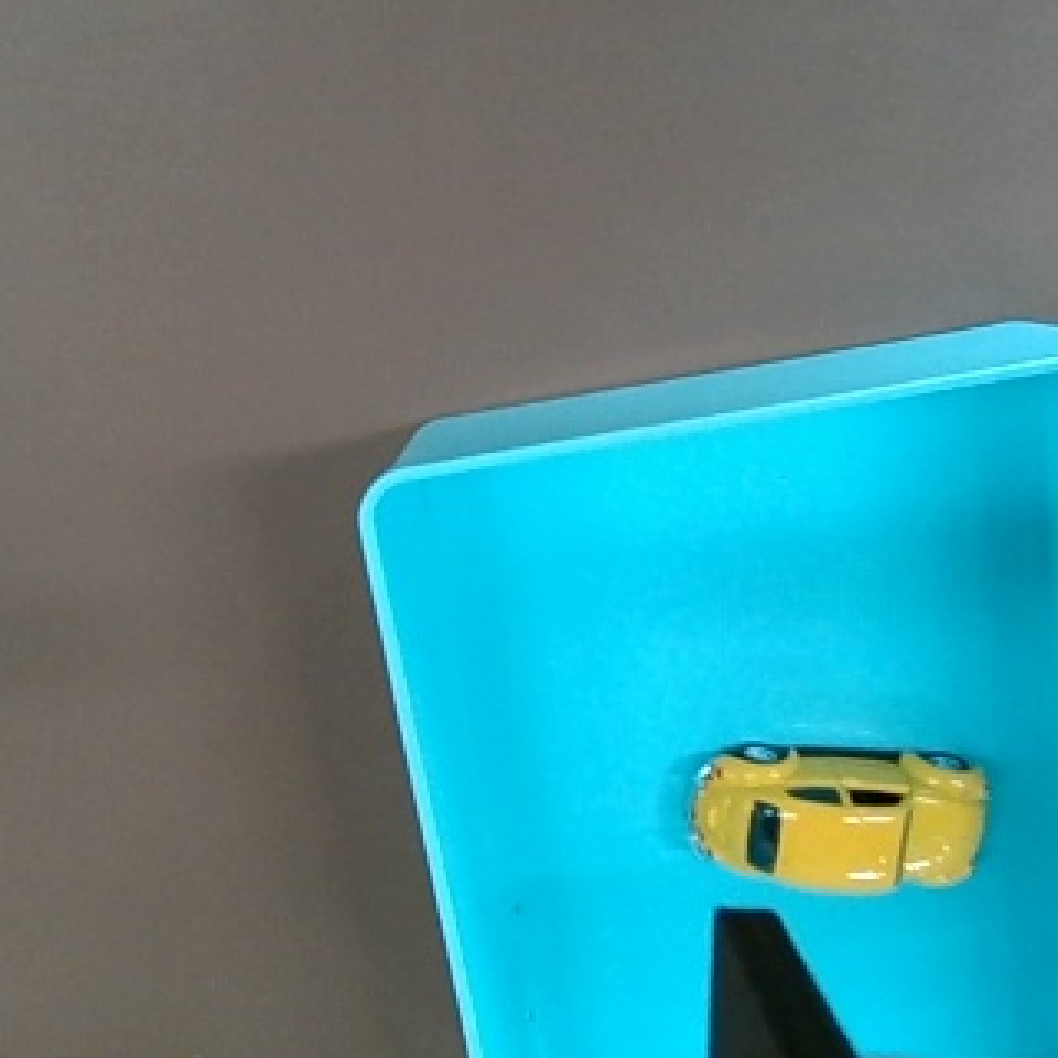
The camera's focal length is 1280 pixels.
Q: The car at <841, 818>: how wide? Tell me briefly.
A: roughly 5.0 centimeters
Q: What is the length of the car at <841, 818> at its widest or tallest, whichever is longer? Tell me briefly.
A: Around 10.4 centimeters long.
